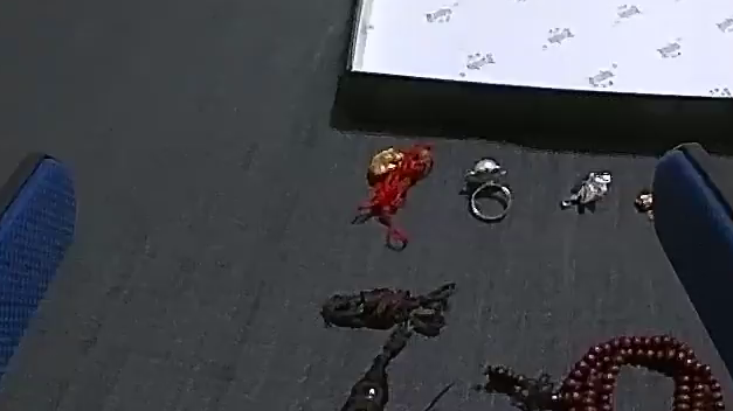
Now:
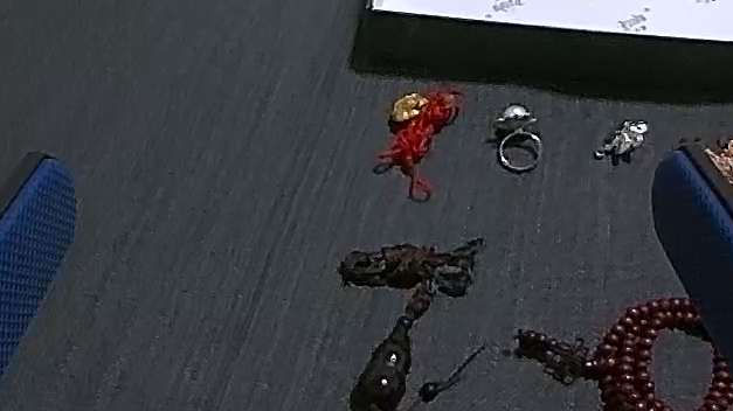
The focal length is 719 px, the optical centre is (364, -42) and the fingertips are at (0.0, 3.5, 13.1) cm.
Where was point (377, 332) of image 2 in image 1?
[356, 370]
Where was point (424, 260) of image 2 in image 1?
[401, 303]
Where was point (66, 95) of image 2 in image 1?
[60, 148]
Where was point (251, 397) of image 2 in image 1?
out of view
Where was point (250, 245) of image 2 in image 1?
[237, 293]
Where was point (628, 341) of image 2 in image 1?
[591, 376]
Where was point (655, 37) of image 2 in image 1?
[621, 93]
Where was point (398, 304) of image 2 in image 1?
[376, 343]
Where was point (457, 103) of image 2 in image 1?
[432, 157]
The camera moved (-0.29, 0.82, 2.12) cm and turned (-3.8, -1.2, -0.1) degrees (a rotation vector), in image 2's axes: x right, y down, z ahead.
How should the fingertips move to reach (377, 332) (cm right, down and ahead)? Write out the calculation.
Match in image 1: (356, 370)
Lens distortion: too large to triangulate
Depth ≈ 24.2 cm
Right of the camera ≈ 0.5 cm
Down from the camera ≈ 14.0 cm
From the fingertips = (right, down, depth) − fingertips = (0.5, 14.0, 24.2) − (0.0, 3.5, 13.1) = (0.5, 10.5, 11.1) cm
Is that point where the fingertips would close? no
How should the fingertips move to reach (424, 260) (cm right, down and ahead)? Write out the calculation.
Match in image 1: (401, 303)
Lens distortion: too large to triangulate
Depth ≈ 26.1 cm
Right of the camera ≈ 2.3 cm
Down from the camera ≈ 11.7 cm
From the fingertips = (right, down, depth) − fingertips = (2.3, 11.7, 26.1) − (0.0, 3.5, 13.1) = (2.3, 8.2, 13.0) cm
Is that point where the fingertips would close? no
